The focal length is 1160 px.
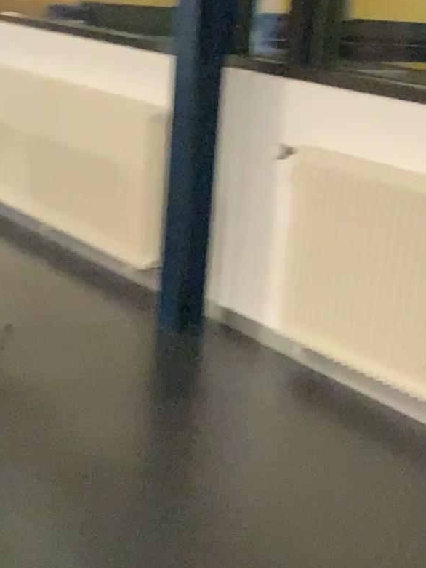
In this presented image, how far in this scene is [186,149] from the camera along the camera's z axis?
4.83 m

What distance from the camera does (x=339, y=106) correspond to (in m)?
4.57

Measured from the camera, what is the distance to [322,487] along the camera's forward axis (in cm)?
348

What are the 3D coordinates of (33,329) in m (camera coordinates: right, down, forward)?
(-0.74, 0.19, 4.79)

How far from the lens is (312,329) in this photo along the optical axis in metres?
4.62

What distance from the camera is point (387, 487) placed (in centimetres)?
353

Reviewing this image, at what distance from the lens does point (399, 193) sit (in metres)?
4.12

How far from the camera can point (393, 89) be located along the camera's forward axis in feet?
14.1

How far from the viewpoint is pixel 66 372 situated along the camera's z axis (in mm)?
4307

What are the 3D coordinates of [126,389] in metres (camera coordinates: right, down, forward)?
(-0.31, 0.38, 4.19)

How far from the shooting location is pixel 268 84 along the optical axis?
4898 mm

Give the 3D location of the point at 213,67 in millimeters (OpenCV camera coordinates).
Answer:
(3, -856, 4791)
